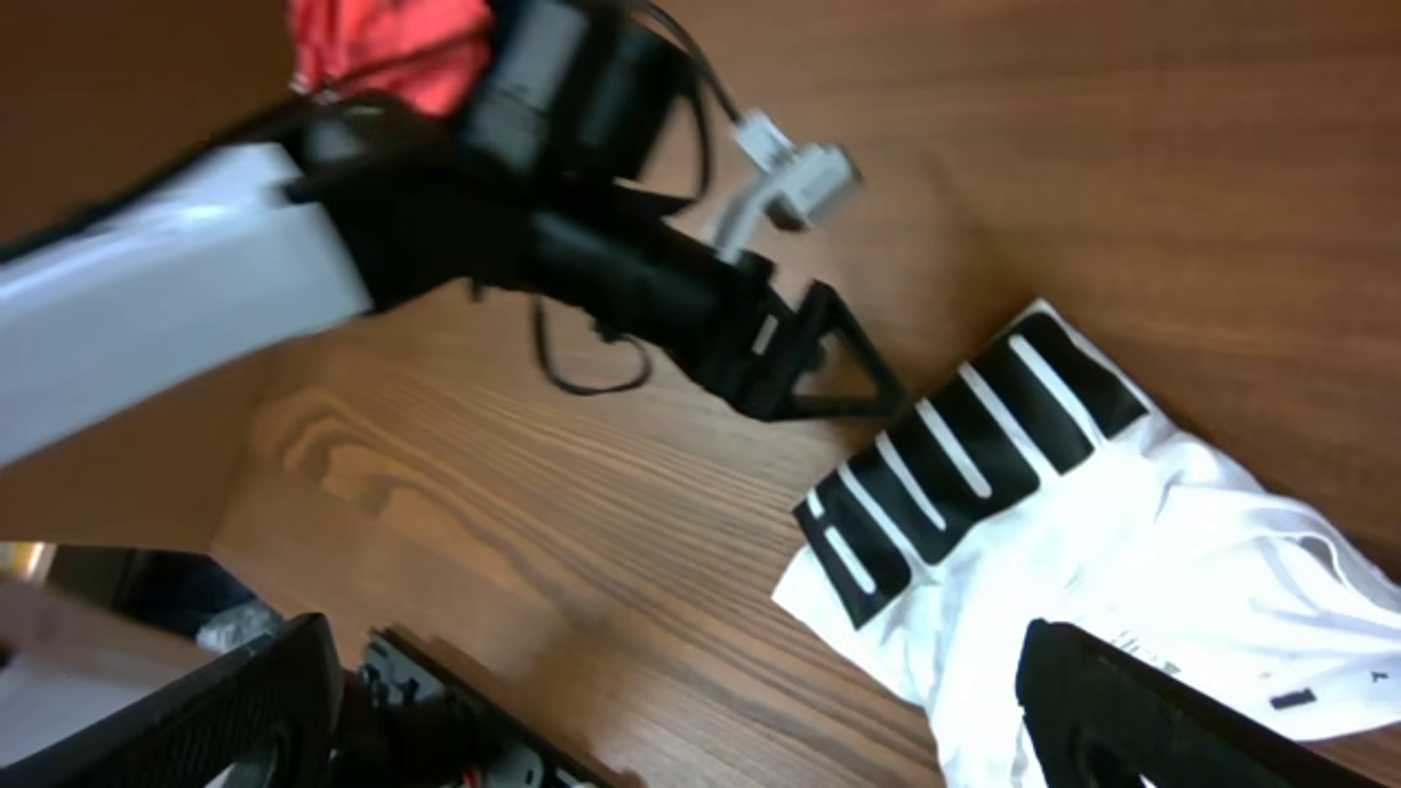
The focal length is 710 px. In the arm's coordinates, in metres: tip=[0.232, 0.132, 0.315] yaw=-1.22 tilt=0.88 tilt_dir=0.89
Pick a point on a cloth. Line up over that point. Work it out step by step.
Cloth: pixel (1034, 504)
Where the gripper would land: (1034, 619)
Offset right in the image ≈ 0.010 m
Offset up in the image ≈ 0.056 m
Image right, in the arm's axes = (cos(yaw), sin(yaw)) = (cos(-1.22), sin(-1.22)) = (0.344, -0.939)
Image up, in the arm's axes = (-sin(yaw), cos(yaw)) = (0.939, 0.344)
Move = offset right * image right + offset up * image up = 0.010 * (0.344, -0.939) + 0.056 * (0.939, 0.344) = (0.056, 0.010) m
Target = tip + move = (0.232, 0.132) + (0.056, 0.010) = (0.288, 0.142) m
Length of the move = sqrt(0.056^2 + 0.010^2) = 0.057 m
Lined up before moving (within 0.02 m)? 0.057 >= 0.02, so no
